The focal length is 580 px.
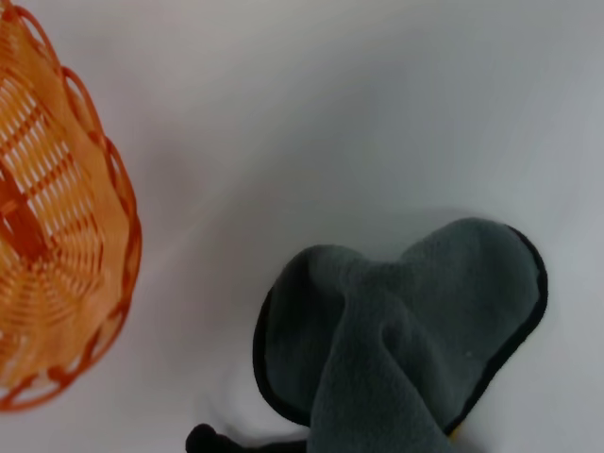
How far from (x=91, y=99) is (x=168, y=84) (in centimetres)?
4.7

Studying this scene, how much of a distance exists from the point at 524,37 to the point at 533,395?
0.682 feet

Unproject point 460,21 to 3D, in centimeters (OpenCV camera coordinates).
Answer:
(10.3, -11.8, 35.0)

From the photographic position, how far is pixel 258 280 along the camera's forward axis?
35.2 cm

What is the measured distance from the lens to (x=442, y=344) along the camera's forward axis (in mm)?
286

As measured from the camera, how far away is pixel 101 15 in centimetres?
35.5

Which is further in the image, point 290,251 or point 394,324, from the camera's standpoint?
point 290,251

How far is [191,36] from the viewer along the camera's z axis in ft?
1.158

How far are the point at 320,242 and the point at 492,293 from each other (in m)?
0.100

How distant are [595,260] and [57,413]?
0.329m

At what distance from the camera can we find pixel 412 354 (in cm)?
25.7

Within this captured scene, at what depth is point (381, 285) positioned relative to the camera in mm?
244

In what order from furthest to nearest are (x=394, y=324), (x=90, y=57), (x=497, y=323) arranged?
1. (x=90, y=57)
2. (x=497, y=323)
3. (x=394, y=324)

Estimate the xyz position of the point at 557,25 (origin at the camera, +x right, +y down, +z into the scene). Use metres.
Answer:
(0.159, -0.115, 0.348)

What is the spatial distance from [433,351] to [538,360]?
100 mm

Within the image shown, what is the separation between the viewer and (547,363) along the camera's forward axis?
1.098 ft

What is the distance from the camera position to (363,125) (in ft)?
1.152

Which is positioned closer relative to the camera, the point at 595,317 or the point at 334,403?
the point at 334,403

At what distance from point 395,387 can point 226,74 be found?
20.9 cm

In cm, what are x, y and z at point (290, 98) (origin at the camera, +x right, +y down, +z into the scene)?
(0.2, -7.4, 35.2)

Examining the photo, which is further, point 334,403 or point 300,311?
point 300,311

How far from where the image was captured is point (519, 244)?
32.6 cm

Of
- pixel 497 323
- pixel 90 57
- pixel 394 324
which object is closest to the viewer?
pixel 394 324
